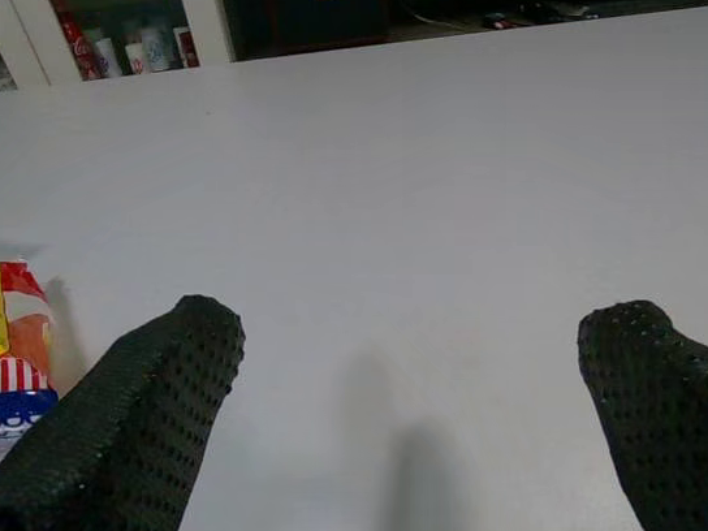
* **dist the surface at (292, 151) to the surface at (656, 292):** 273 millimetres
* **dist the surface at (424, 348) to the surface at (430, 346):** 2 millimetres
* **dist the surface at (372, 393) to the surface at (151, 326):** 127 millimetres
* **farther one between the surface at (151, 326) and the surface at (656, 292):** the surface at (656, 292)
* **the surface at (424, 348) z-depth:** 215 millimetres
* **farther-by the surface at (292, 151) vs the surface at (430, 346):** 191 millimetres
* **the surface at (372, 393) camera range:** 199 millimetres
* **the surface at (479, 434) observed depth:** 177 millimetres
